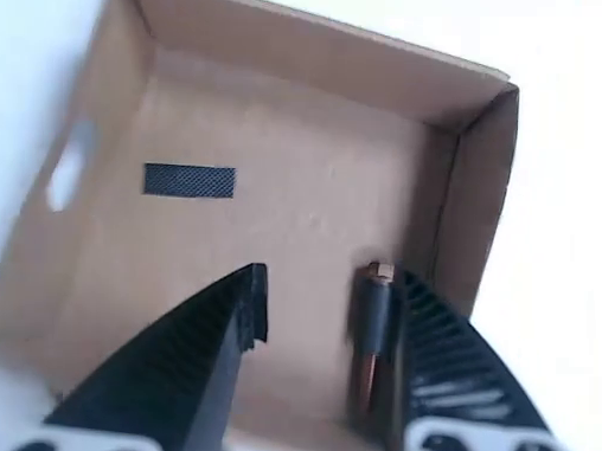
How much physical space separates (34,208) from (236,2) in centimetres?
13.2

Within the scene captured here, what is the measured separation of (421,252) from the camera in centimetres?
28.5

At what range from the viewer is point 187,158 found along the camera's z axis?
0.951ft

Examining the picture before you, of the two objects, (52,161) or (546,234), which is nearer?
(52,161)

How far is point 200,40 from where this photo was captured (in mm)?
283

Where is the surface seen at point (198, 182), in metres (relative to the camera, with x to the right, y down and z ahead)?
(-0.055, -0.023, 0.287)

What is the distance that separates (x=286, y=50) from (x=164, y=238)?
0.384ft

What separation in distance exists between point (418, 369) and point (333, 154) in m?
0.206

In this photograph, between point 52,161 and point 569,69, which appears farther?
point 569,69

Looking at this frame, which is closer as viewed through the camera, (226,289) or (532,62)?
(226,289)

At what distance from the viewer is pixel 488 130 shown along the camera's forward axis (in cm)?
26.1

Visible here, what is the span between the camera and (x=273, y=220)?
28.6 centimetres

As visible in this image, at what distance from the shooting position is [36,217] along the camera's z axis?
24.8 centimetres

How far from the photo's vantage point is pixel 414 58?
0.240 m

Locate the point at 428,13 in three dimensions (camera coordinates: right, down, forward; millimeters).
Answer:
(72, -121, 301)

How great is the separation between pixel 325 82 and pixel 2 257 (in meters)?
0.177

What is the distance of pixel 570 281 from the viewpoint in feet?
0.932

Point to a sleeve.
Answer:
[372,319]
